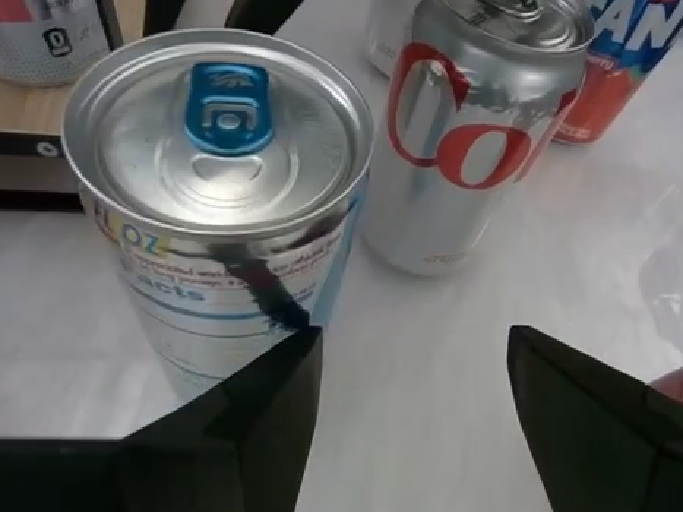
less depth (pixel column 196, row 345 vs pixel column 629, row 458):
Pixel column 629, row 458
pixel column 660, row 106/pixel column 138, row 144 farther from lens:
Pixel column 660, row 106
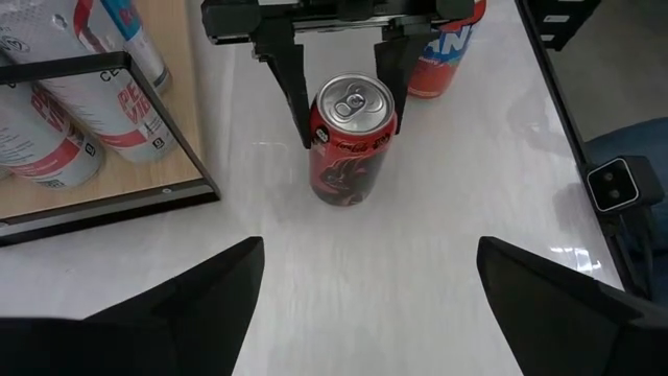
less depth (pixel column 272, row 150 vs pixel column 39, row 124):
Pixel column 39, row 124
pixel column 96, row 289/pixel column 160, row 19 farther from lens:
Pixel column 160, row 19
